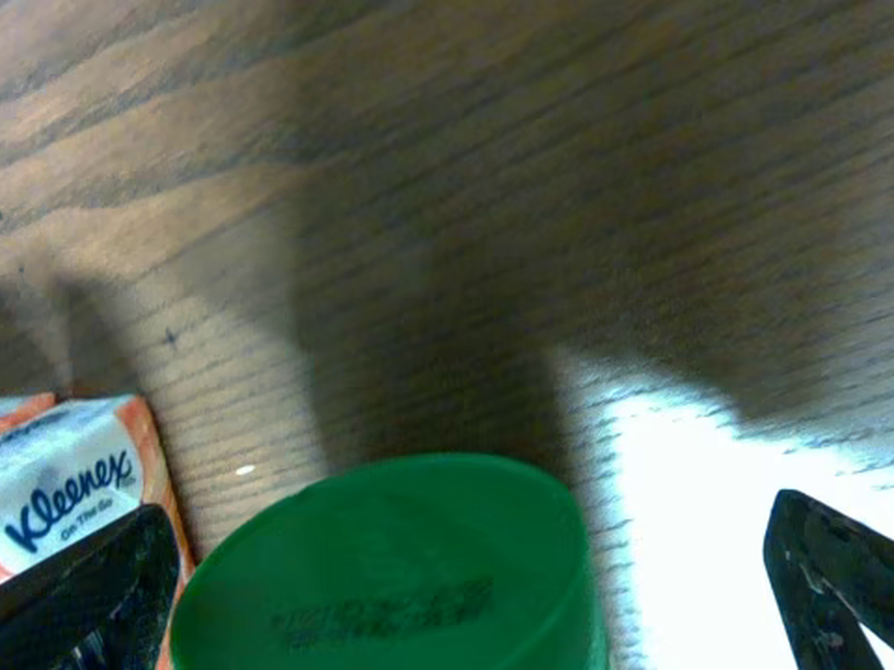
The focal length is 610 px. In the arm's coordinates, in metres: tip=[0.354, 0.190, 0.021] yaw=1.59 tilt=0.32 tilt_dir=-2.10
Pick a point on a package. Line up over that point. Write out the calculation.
Package: pixel (6, 481)
Going straight down, the gripper lands at: (456, 554)
Error right in the image ≈ -0.085 m
Error up in the image ≈ 0.003 m
Image right, in the arm's axes = (cos(yaw), sin(yaw)) = (cos(1.59), sin(1.59)) = (-0.019, 1.000)
Image up, in the arm's axes = (-sin(yaw), cos(yaw)) = (-1.000, -0.019)
Move = error right × image right + error up × image up = -0.085 × (-0.019, 1.000) + 0.003 × (-1.000, -0.019) = (-0.001, -0.085) m
Target = tip + move = (0.354, 0.190) + (-0.001, -0.085) = (0.353, 0.105) m
Length of the move = √((-0.001)² + (-0.085)²) = 0.085 m
Lined up before the move (within 0.02 m)? 0.085 ≥ 0.02, so no
